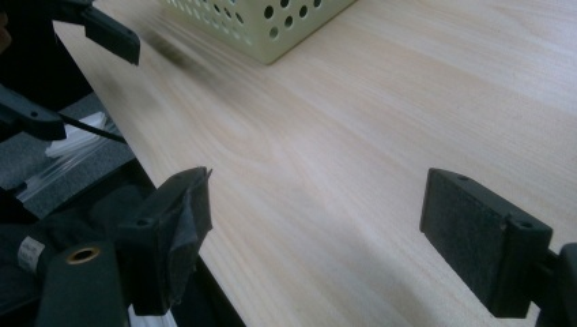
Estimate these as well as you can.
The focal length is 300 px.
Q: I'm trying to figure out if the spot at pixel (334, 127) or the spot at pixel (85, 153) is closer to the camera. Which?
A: the spot at pixel (334, 127)
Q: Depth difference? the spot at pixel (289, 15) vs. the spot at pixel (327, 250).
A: approximately 2.8in
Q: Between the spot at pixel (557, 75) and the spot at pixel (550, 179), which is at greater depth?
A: the spot at pixel (557, 75)
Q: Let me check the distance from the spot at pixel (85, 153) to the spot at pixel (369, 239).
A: approximately 52.9in
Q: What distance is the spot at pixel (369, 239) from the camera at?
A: approximately 5.5in
